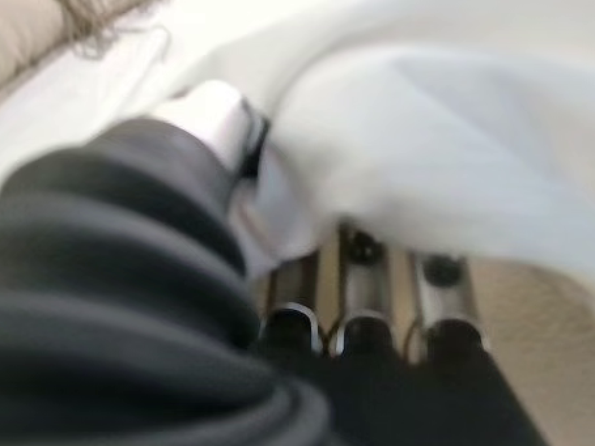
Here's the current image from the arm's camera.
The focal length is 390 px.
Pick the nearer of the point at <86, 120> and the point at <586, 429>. The point at <586, 429>
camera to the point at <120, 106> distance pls Approx. 0.504 meters
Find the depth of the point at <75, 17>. Approx. 0.746 meters
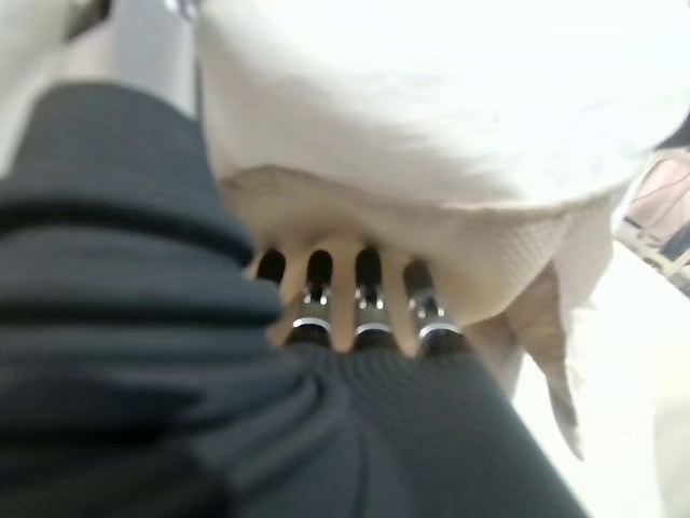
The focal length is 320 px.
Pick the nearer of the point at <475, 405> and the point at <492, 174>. The point at <475, 405>
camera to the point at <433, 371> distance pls Approx. 0.071 meters
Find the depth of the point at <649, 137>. Approx. 0.110 meters
